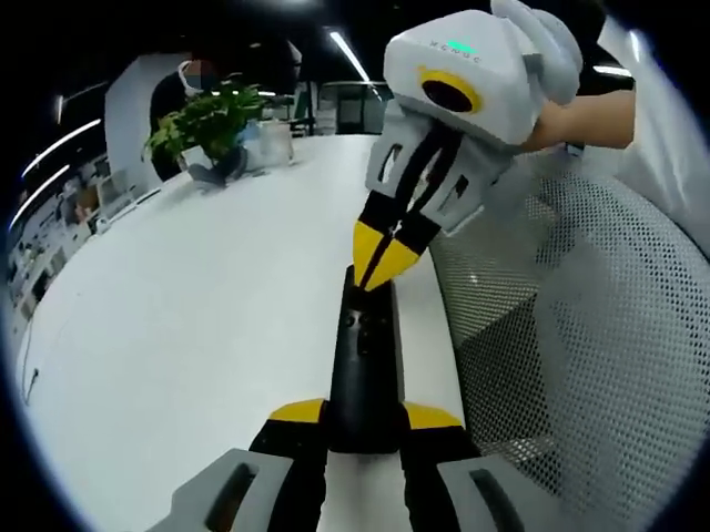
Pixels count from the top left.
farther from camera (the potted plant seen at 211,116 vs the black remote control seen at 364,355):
potted plant
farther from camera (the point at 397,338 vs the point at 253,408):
point at 397,338
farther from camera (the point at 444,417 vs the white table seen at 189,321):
white table seen at 189,321
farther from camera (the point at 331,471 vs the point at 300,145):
point at 300,145
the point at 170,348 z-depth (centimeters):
14.5
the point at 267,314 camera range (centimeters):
18.3
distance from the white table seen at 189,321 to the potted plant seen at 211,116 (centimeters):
57.9
